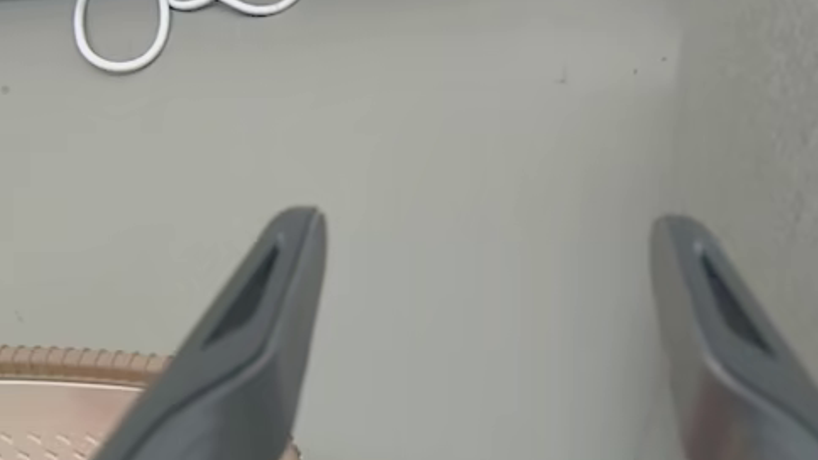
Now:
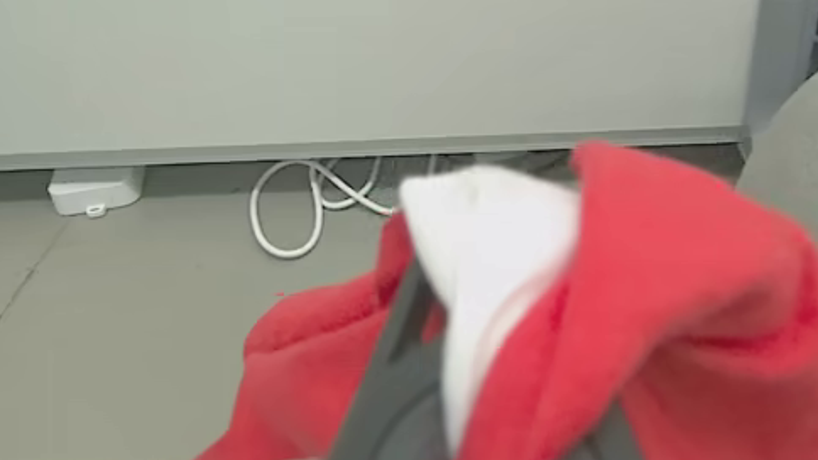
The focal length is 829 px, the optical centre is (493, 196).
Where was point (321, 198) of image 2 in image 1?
out of view
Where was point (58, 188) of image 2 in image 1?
out of view
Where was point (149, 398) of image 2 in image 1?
out of view
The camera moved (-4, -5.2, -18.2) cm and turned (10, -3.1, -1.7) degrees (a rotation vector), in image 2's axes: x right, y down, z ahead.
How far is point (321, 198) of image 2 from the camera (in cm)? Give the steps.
In image 1: out of view, so can't triangulate
Estimated depth ≈ 90.0 cm
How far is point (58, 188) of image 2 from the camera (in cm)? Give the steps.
In image 1: out of view, so can't triangulate
Estimated depth ≈ 90.5 cm
